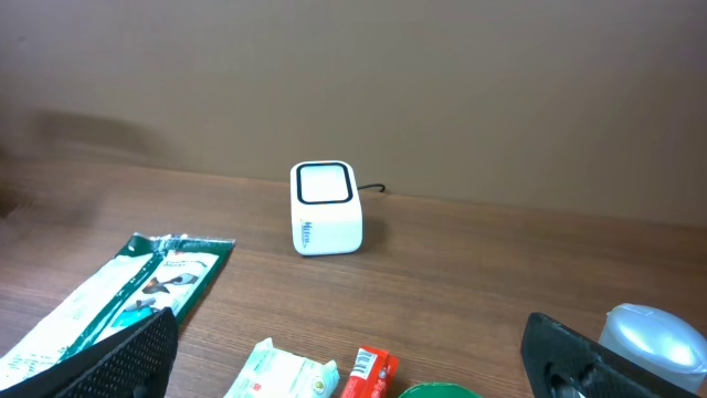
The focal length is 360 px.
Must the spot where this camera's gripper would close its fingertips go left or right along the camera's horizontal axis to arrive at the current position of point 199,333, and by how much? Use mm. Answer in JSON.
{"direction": "left", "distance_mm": 144}

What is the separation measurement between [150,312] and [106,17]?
1.897 feet

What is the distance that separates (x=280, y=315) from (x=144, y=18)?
57.9 cm

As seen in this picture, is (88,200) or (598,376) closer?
(598,376)

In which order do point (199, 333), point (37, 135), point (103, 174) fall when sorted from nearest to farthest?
1. point (199, 333)
2. point (103, 174)
3. point (37, 135)

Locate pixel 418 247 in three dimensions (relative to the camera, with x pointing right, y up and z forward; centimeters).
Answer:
(9.2, -6.6, 48.4)

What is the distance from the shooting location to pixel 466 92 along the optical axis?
543 mm

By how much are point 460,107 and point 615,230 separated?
0.296 metres

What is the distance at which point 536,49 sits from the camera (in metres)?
0.495

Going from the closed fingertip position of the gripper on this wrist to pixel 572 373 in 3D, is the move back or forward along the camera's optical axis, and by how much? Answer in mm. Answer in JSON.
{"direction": "back", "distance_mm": 20}

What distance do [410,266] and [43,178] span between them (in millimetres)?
736

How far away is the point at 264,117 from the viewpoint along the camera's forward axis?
64.6 cm

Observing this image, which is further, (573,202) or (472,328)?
(573,202)

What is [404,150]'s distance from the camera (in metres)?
0.608

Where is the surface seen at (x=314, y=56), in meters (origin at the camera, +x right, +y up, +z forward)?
(-0.058, 0.227, 0.576)

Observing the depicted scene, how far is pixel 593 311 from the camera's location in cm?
37.3

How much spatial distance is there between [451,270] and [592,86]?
0.332m

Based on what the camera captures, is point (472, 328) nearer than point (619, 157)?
Yes

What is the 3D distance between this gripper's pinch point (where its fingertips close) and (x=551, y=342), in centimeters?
4.8

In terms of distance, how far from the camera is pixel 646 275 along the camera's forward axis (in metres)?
0.431

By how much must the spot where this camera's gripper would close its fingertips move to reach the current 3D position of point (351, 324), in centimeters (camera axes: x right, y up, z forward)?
(0.2, -9.0, 26.0)

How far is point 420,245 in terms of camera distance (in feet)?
1.598

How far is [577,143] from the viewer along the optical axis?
0.535 m

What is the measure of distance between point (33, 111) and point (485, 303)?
970 millimetres

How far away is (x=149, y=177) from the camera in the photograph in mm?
711

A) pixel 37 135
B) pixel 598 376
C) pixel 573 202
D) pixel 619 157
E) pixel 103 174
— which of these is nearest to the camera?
pixel 598 376

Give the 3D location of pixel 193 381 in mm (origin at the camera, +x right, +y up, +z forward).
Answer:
(-129, -152, 293)
